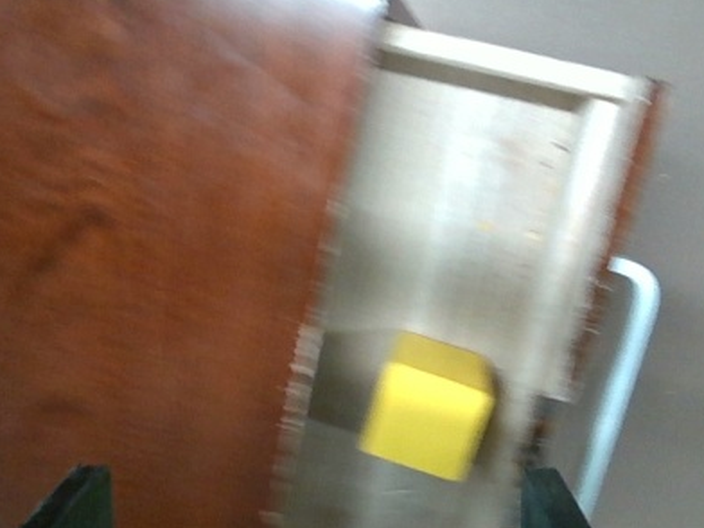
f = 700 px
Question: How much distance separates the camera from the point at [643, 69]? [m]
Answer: 0.439 m

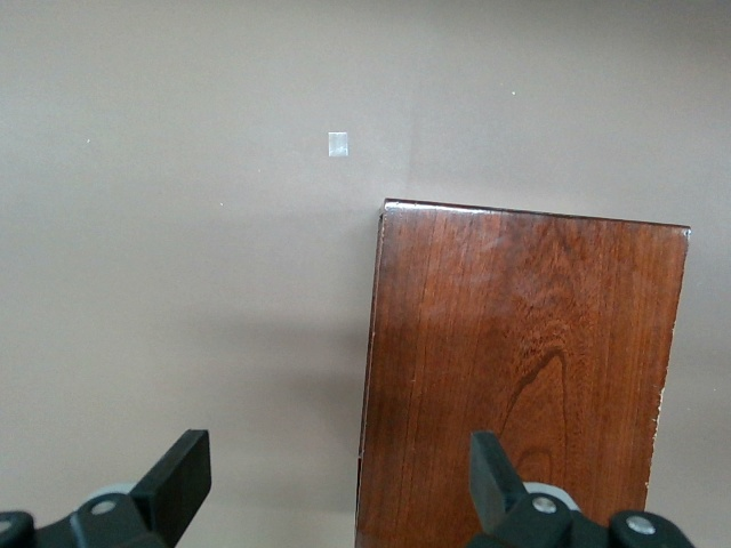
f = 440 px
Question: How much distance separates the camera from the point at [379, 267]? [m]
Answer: 0.365 m

